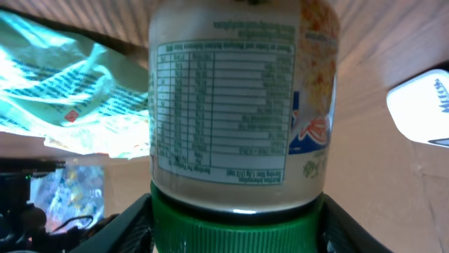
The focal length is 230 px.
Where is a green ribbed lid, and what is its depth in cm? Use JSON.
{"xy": [186, 234], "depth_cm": 7.2}
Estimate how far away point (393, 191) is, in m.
0.463
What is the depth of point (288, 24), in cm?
6.3
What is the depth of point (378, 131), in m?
0.485
